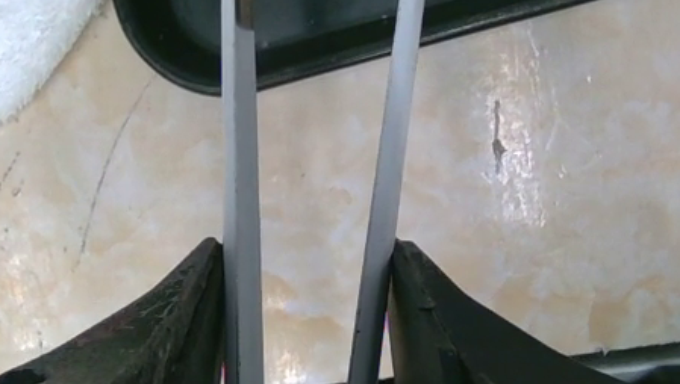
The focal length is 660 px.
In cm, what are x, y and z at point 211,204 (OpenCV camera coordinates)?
(-5.0, 0.5, 25.5)

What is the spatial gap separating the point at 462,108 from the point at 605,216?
0.069 meters

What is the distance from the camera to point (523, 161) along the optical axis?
0.251 metres

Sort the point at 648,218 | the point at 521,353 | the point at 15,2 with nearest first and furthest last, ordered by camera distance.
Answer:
1. the point at 521,353
2. the point at 15,2
3. the point at 648,218

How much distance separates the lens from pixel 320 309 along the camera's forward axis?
0.854 ft

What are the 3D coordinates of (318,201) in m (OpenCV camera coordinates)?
(-0.008, 0.004, 0.255)

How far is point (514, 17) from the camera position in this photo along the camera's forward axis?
220mm

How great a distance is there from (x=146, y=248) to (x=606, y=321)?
0.600 ft

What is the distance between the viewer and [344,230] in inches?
10.08

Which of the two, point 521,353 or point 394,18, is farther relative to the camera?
point 394,18

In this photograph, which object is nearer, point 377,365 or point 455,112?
point 377,365

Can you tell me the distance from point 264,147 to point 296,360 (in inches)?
3.38

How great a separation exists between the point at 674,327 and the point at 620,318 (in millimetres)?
22

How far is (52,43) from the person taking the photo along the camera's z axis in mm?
235

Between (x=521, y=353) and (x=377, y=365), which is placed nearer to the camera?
(x=521, y=353)

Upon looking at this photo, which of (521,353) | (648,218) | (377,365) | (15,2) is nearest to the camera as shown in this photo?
(521,353)

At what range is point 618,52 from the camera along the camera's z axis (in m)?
0.244

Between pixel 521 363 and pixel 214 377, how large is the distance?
55 millimetres

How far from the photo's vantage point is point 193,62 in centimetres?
23.3

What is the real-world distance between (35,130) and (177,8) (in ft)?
0.244

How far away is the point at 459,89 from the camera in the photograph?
0.248 meters

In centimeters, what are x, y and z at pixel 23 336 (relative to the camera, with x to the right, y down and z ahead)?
(-12.8, 5.8, 26.5)

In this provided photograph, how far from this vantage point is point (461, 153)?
251 mm
